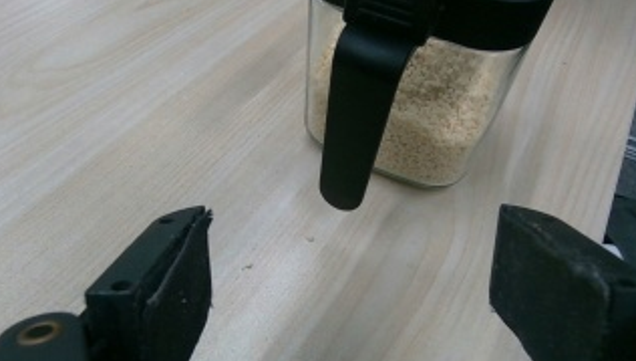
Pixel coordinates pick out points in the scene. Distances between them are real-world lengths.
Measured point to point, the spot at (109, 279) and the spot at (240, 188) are 0.109 meters apart.
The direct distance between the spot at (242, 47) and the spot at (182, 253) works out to 0.179 meters.
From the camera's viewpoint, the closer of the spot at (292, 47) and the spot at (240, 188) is the spot at (240, 188).
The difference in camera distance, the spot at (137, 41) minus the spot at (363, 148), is 0.105 meters.
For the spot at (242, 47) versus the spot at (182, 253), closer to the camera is the spot at (182, 253).
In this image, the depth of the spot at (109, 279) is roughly 0.067 meters.
